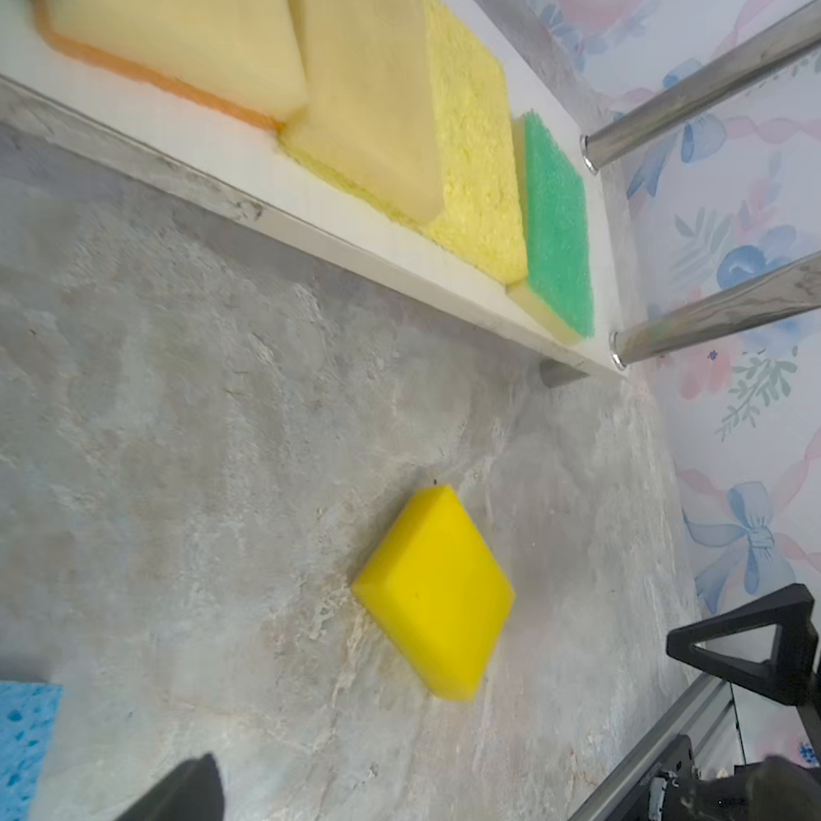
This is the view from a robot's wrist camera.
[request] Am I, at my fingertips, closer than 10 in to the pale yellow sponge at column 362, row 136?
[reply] Yes.
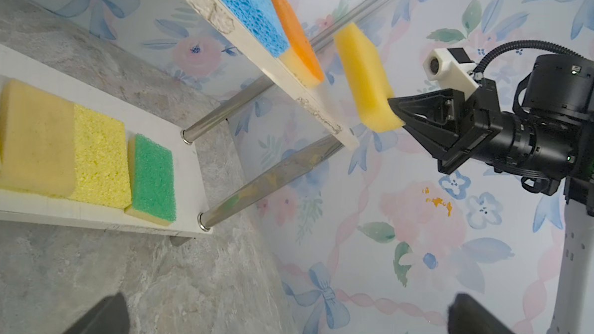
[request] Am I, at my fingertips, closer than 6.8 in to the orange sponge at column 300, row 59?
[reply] No.
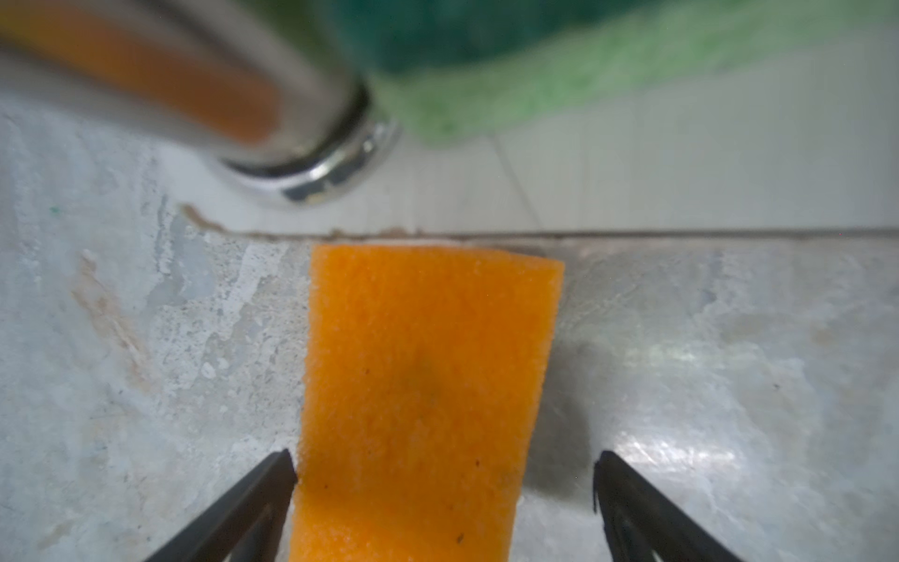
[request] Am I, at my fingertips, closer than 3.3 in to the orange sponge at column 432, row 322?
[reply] Yes.
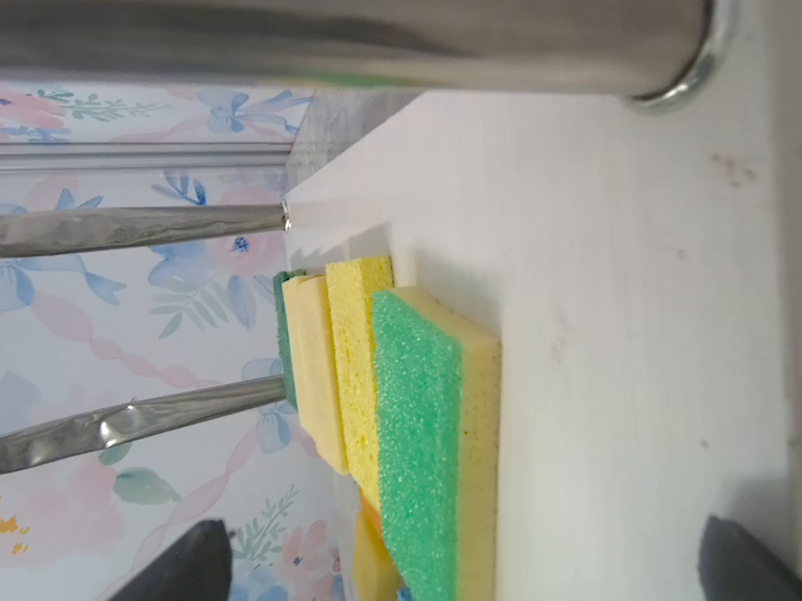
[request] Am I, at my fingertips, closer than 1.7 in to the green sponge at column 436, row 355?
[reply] No.
